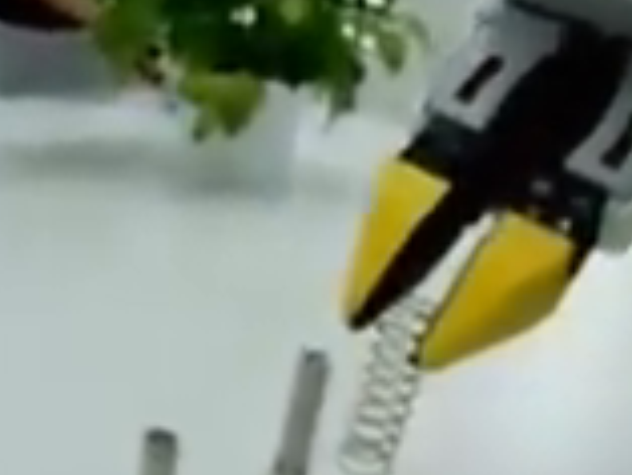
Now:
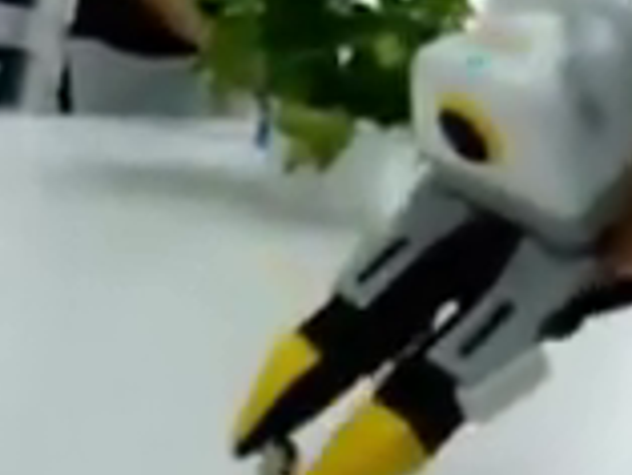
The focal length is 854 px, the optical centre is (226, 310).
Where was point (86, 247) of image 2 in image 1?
out of view
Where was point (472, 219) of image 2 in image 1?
moved
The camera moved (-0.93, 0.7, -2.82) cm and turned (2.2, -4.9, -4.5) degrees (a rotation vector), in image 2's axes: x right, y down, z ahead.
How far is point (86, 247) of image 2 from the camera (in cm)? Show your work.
In image 1: out of view, so can't triangulate
Estimated depth ≈ 70.8 cm
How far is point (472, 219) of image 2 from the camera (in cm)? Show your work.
In image 1: it moved, so can't triangulate
Estimated depth ≈ 30.5 cm
